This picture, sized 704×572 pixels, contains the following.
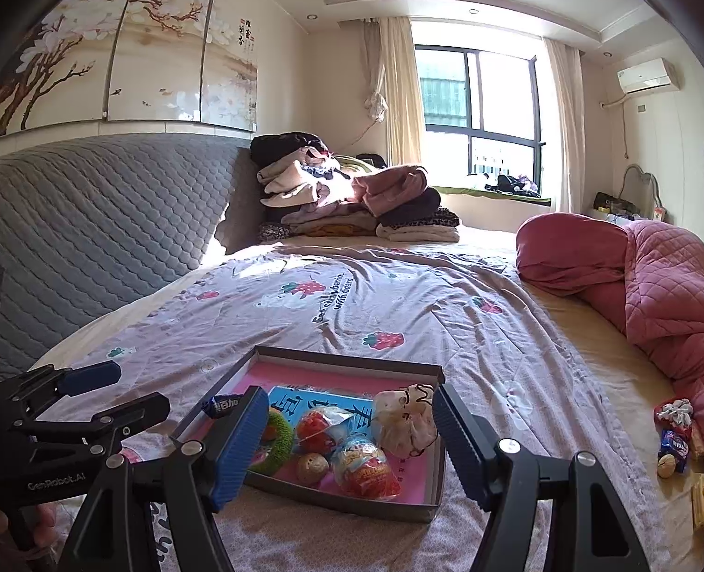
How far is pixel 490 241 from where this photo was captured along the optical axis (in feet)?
4.127

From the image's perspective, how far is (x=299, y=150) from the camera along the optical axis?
4.534 feet

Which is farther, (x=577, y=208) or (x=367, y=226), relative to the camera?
(x=577, y=208)

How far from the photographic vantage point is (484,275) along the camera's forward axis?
2.502 ft

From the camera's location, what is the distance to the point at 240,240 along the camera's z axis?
4.221ft

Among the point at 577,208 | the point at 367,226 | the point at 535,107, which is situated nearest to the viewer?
the point at 367,226

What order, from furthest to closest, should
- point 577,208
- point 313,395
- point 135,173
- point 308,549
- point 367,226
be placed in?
point 577,208, point 367,226, point 135,173, point 313,395, point 308,549

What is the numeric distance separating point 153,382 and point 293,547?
1.137 feet

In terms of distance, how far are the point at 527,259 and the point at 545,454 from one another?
676 millimetres

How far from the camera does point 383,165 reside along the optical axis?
2.594 metres

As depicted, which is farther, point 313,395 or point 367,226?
point 367,226

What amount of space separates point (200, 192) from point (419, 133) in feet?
6.728

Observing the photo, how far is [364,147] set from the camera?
2.608 m

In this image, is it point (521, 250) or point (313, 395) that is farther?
point (521, 250)

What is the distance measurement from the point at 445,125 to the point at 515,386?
3.459 metres

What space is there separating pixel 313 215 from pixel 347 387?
112.5 cm

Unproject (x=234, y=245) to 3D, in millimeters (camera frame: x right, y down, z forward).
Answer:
(-544, -197, 1251)

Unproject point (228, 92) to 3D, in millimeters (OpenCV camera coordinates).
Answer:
(-748, -1219, 1359)

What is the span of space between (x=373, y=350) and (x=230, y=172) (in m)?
1.201

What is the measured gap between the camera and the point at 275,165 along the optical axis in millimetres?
1401

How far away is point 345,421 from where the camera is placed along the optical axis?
27.7 cm

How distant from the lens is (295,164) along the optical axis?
1.318 meters

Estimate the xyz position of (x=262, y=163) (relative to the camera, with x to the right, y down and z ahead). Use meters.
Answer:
(-0.493, -0.695, 1.447)
